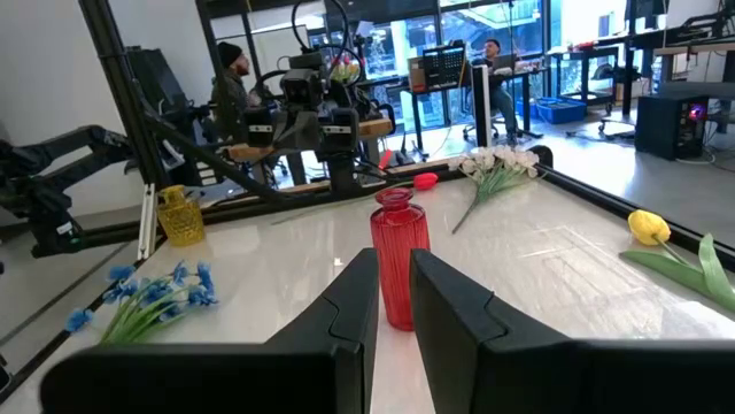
**Quick sanity check: pixel (x=276, y=290) more than 0.2 m out from the camera? Return a boolean.**
True

**quick q: pixel (x=718, y=177) farther from cam than the red vase near (x=399, y=258)? Return a boolean.**
True

**Can you tell how far pixel (x=637, y=296) is from the camera?**
Its depth is about 0.35 m.

**Figure out the depth difference between pixel (x=597, y=61) and the closer pixel (x=48, y=128)**
1.04 m farther.

**How much distance lies between the red vase near (x=399, y=258) and pixel (x=718, y=177), point to point?**
It's about 3.27 m.

